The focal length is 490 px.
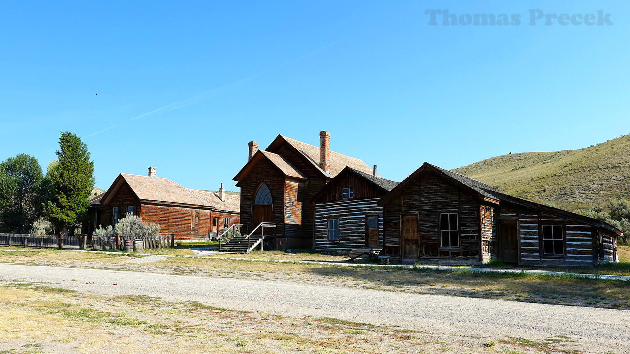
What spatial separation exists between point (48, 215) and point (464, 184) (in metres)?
37.4

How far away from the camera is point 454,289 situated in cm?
1481

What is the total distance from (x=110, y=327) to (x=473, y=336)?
6128 mm

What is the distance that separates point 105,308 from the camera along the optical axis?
10.7 meters

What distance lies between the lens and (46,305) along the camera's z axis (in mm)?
11016

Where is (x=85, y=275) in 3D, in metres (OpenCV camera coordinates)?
(-8.72, 3.75, 18.67)

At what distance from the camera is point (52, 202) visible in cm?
4588

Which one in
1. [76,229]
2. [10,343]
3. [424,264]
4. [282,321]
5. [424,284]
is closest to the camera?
[10,343]

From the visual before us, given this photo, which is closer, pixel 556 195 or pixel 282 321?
pixel 282 321

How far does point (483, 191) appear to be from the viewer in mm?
24938

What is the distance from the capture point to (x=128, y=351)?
688 centimetres

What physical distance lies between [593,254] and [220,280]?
1680cm

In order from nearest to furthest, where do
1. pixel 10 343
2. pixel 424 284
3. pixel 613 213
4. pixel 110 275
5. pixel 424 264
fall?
pixel 10 343, pixel 424 284, pixel 110 275, pixel 424 264, pixel 613 213

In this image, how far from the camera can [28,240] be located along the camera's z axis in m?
37.6

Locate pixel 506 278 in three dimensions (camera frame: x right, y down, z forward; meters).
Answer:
(6.59, 3.49, 16.95)

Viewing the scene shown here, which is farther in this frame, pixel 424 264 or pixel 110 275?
pixel 424 264

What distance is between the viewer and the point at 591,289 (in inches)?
554

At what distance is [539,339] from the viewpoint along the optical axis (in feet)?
25.3

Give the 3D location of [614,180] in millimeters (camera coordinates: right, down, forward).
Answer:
(37934, 405, 62188)

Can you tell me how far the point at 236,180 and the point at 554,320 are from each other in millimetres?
31362

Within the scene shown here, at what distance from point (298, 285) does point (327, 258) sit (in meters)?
12.9

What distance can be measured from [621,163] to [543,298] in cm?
6794

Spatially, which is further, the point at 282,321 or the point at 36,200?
the point at 36,200
